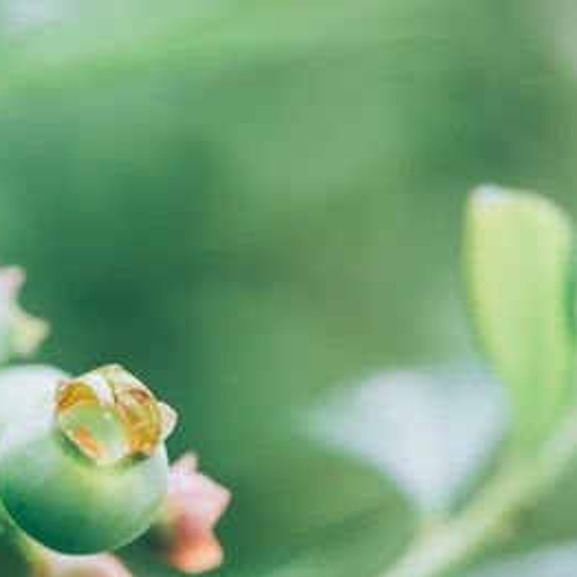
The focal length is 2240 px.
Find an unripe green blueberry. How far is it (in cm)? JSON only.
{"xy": [86, 463], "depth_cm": 12.5}
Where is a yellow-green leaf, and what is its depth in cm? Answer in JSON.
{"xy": [525, 302], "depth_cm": 16.5}
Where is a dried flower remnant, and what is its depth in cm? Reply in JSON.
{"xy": [188, 518], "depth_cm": 14.1}
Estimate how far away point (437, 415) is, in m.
0.20
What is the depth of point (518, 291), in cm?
16.5
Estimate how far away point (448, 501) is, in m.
0.19
